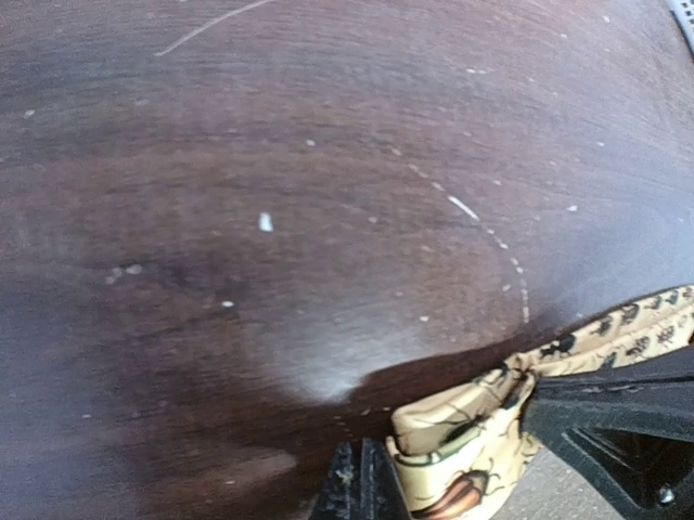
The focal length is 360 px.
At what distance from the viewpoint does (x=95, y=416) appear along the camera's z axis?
0.070 meters

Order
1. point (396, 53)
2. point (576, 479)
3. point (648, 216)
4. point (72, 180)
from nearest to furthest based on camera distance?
point (72, 180) < point (396, 53) < point (576, 479) < point (648, 216)

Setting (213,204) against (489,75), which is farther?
(489,75)

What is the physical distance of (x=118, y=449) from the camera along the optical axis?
2.81 inches

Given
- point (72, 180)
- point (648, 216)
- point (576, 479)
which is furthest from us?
point (648, 216)

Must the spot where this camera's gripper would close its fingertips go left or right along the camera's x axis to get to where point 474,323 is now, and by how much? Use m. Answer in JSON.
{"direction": "right", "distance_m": 0.036}

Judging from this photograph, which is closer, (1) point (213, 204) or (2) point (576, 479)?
(1) point (213, 204)

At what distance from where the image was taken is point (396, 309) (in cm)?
10.1

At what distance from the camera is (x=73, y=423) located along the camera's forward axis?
2.64 inches

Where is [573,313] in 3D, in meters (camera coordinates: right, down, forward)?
(0.090, 0.018, 0.134)

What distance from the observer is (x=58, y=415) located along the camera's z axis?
0.065m

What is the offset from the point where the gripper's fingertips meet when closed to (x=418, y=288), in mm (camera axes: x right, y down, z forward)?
(16, -47, 10)

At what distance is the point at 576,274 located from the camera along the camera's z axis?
5.27 inches

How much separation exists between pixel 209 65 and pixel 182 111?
0.048 ft

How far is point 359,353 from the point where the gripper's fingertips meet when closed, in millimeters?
30

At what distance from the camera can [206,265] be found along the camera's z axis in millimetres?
81

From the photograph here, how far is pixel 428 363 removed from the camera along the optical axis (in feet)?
0.345

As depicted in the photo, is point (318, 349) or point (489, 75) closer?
point (318, 349)

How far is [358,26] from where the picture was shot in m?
0.095

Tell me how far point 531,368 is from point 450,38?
0.392 feet

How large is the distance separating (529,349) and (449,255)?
5.2 centimetres

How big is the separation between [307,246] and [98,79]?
72 mm

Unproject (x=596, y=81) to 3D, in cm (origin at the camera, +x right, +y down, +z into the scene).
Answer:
(12.7, -10.0, 14.7)

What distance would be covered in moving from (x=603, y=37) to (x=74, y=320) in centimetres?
28.0

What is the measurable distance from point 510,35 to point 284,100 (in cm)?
10.4

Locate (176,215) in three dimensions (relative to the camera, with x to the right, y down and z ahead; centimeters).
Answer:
(-4.3, -1.3, 7.8)

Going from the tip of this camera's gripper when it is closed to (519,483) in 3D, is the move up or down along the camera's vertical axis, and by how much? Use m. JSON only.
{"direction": "down", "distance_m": 0.038}
